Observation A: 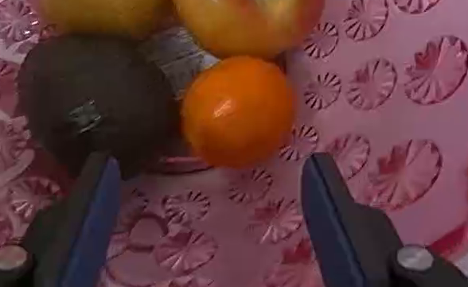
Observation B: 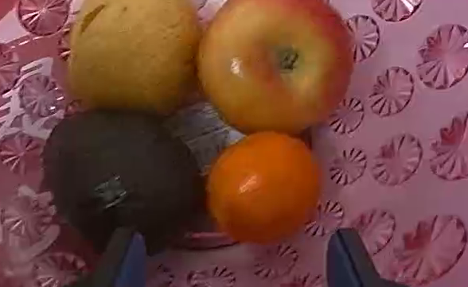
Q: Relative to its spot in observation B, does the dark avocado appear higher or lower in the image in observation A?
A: Higher.
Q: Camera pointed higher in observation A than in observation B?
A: No.
